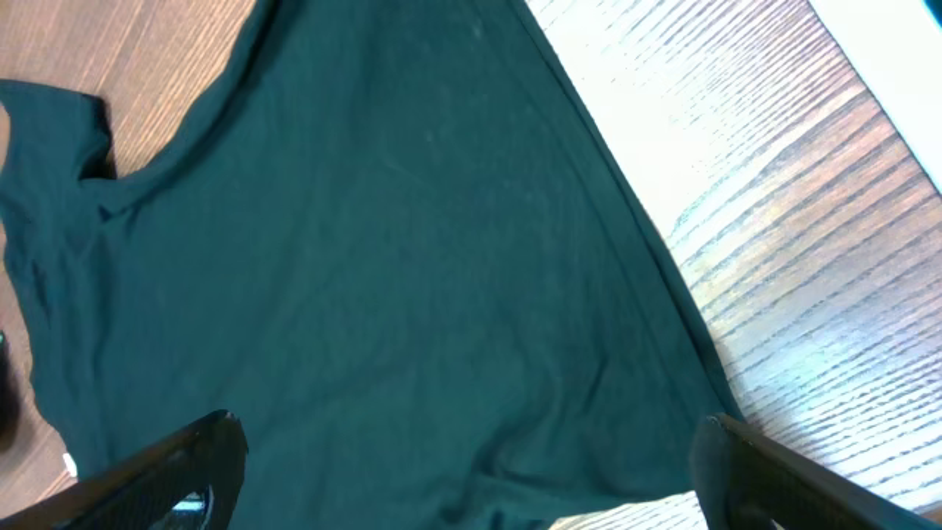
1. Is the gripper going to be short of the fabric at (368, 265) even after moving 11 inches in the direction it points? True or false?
False
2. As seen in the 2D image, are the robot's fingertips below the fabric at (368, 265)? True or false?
True.
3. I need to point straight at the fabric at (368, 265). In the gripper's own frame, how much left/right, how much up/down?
2.7 inches left / 2.6 inches down.
